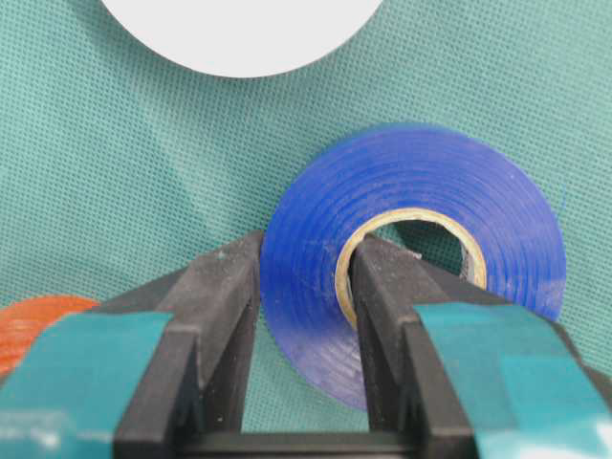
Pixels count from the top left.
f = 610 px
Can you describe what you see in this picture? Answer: My gripper's black and teal fingers are at a blue roll of tape on a teal cloth, with a smooth white object at the top and an orange-red object at the lower left.
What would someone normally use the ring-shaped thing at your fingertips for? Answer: Sticking or sealing things
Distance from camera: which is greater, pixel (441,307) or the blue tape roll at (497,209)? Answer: blue tape roll at (497,209)
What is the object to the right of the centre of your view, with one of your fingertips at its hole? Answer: It is a roll of blue tape.
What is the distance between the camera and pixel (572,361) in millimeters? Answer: 89
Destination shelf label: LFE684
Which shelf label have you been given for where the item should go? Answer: Shelf LFE684
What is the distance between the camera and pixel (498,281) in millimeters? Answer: 146
